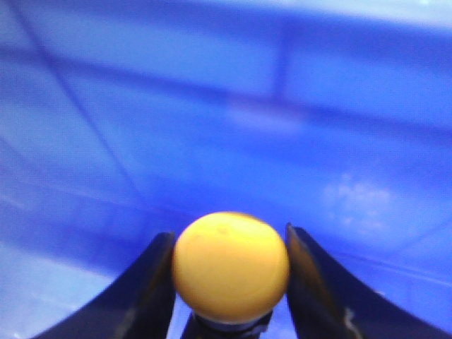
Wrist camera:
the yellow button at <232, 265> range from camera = 8.7 cm.
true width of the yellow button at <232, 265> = 3.1 cm.
